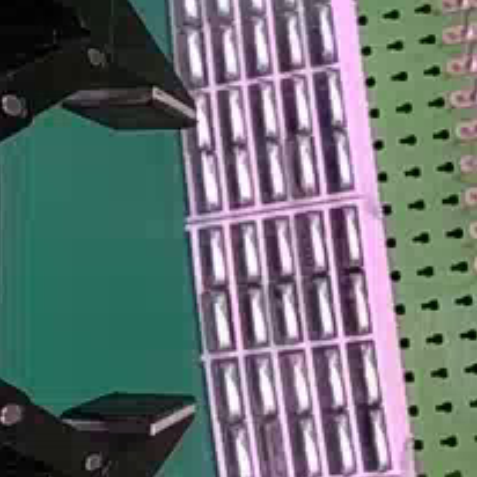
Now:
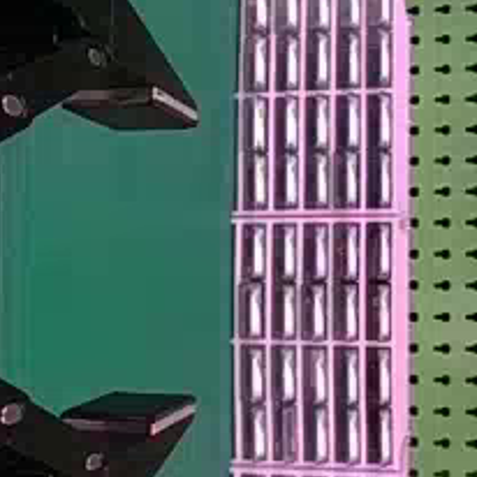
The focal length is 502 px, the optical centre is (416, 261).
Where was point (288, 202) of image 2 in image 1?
[243, 199]
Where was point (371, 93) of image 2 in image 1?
[317, 72]
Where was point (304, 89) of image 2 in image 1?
[245, 77]
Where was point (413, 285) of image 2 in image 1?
[395, 276]
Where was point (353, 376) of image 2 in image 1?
[336, 377]
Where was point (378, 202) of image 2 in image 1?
[339, 185]
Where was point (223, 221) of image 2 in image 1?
[177, 230]
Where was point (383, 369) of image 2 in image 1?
[368, 365]
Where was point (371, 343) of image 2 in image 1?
[352, 339]
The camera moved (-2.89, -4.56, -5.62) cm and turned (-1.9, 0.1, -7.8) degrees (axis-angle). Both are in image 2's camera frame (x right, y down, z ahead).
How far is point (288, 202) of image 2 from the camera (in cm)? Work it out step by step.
Match in image 1: (243, 199)
Lens distortion: small
With the camera's turn undone = (243, 199) rotated by (1.9, -0.1, 7.8) degrees = (252, 159)
Shift in y = 159 - 202 = -43 px
Pixels from centre = 159 - 261 = -102 px
Depth = (focal length · move down - pixels from centre · move ahead) / shift = (502 · (-4.56) - (-102) · (-5.62)) / (-43) = (-2289.12 - 573.24) / (-43) = -2862.36 / (-43) = 66.6 cm
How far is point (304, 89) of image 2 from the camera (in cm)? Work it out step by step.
Match in image 1: (245, 77)
Lens distortion: small
With the camera's turn undone = (245, 77) rotated by (1.9, -0.1, 7.8) degrees = (270, 36)
Shift in y = 36 - 89 = -53 px
Pixels from centre = 36 - 261 = -225 px
Depth = (focal length · move down - pixels from centre · move ahead) / shift = (502 · (-4.56) - (-225) · (-5.62)) / (-53) = (-2289.12 - 1264.5) / (-53) = -3553.62 / (-53) = 67.0 cm
